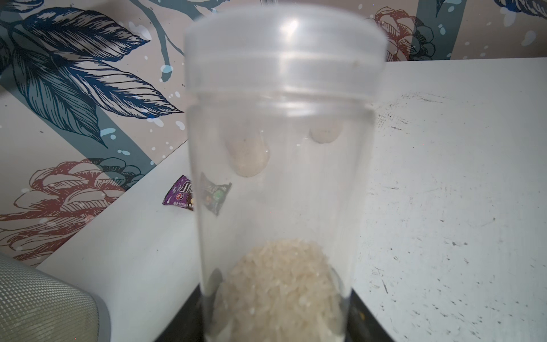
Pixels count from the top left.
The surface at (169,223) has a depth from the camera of 13 in.
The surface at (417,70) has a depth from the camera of 17 in.
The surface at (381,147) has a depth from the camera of 13 in.
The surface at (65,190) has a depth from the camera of 15 in.
